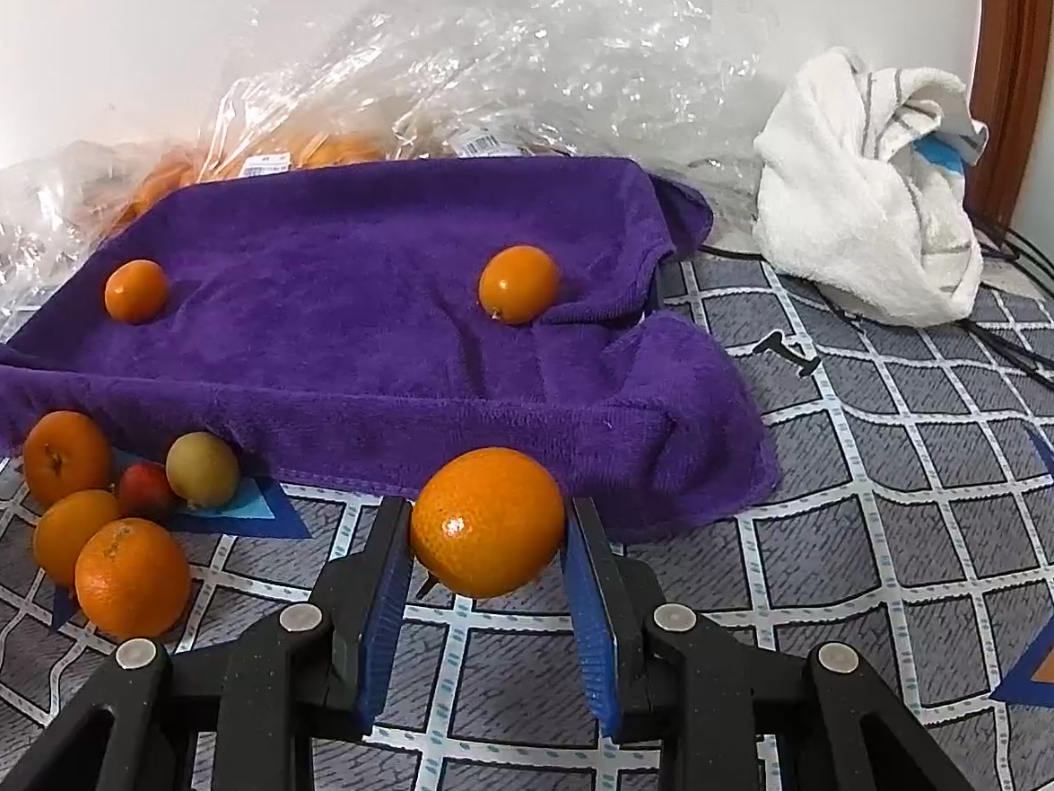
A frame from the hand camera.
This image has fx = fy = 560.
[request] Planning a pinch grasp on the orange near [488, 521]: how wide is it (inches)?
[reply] 1.2 in
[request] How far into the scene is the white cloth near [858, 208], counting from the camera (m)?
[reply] 0.198 m
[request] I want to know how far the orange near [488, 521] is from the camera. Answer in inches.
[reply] 4.2 in
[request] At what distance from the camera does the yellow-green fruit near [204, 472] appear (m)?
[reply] 0.173 m
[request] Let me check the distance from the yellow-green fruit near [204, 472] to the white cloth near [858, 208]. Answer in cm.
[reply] 28.4 cm
